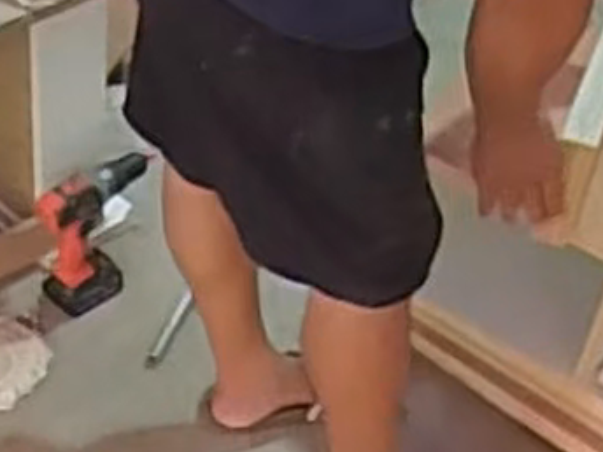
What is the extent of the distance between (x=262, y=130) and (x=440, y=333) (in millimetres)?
648

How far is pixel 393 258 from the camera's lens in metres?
1.328

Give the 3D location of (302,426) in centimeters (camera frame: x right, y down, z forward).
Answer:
(-0.1, 27.6, 177.8)

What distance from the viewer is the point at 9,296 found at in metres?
1.894

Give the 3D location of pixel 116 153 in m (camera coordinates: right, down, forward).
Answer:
(-0.281, -0.111, 1.932)

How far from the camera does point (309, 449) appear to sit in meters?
1.775

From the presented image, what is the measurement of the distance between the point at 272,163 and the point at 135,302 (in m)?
0.719

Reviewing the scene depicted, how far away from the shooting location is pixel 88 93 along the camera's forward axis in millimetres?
1850

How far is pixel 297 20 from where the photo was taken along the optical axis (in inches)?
44.87

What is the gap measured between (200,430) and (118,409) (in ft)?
0.398

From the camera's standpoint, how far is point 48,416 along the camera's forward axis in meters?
1.775

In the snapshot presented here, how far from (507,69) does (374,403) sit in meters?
0.422

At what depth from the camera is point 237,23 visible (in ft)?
3.786

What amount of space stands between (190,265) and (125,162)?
331 millimetres

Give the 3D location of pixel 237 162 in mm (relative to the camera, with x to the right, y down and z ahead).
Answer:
(-67, -66, 1323)

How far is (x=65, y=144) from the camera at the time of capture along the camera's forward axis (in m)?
1.872

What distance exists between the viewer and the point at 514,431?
1.778 metres
